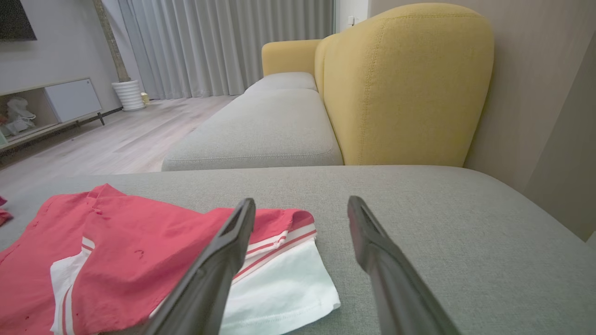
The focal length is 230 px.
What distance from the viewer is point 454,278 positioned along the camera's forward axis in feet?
0.797

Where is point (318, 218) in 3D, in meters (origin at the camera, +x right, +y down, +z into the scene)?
(0.029, 0.047, 0.328)

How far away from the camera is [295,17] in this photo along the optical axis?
316.8cm

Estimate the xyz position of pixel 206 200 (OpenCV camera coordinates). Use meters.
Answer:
(-0.152, 0.024, 0.382)

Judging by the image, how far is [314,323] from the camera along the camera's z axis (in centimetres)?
21.1

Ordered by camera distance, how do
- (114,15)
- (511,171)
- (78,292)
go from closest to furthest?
(78,292) → (511,171) → (114,15)

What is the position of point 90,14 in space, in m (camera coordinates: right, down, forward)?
(-2.538, -2.100, 2.621)

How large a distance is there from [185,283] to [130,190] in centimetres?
47.5

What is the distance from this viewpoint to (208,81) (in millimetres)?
3628

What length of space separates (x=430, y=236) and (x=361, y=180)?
0.527 feet

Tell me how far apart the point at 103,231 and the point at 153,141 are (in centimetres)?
191.4

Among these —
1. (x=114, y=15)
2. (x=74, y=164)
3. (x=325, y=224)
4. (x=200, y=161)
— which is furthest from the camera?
(x=114, y=15)

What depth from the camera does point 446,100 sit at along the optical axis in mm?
516

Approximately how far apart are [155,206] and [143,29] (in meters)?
4.274

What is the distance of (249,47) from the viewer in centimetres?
337.1

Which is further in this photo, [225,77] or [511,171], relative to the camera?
[225,77]

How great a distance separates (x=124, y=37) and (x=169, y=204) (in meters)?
4.254

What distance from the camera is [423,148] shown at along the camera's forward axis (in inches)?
22.62

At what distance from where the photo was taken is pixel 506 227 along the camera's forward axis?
30.6 cm

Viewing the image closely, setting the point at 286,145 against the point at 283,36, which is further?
the point at 283,36

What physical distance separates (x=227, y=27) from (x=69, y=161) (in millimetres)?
2727

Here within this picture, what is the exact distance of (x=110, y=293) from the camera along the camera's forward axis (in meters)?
0.211

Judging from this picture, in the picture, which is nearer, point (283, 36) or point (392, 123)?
point (392, 123)
